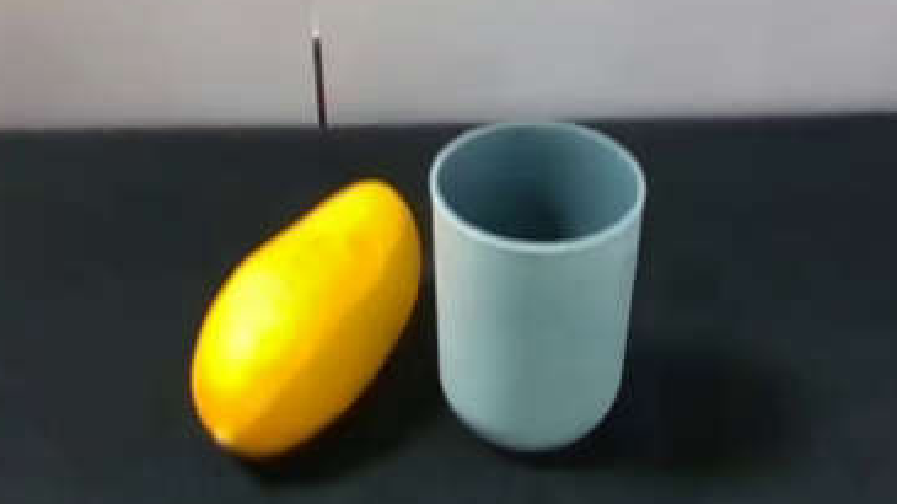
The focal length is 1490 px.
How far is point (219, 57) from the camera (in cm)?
67.5
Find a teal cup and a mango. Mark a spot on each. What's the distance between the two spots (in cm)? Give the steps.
Teal cup: at (536, 286), depth ~ 47.8 cm
Mango: at (310, 315), depth ~ 51.7 cm
Offset across the image ~ 7.9 cm
Depth offset = 51.7 - 47.8 = 3.9 cm
Straight-line distance = sqrt(offset across the image**2 + depth offset**2) = sqrt(7.9**2 + 3.9**2) = 8.8 cm
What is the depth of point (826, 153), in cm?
69.2
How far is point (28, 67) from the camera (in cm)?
67.0
